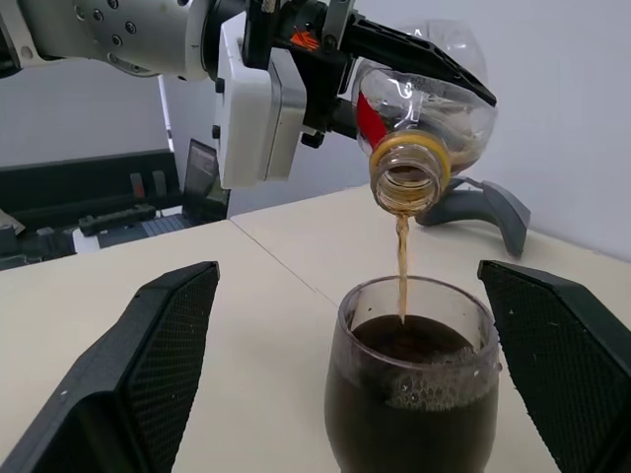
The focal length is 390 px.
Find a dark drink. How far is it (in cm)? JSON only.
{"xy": [397, 419], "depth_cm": 13.3}
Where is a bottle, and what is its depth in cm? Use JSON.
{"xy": [424, 127], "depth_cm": 14.7}
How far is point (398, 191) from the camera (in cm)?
14.1
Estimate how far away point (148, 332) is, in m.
0.06
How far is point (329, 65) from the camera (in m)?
0.17
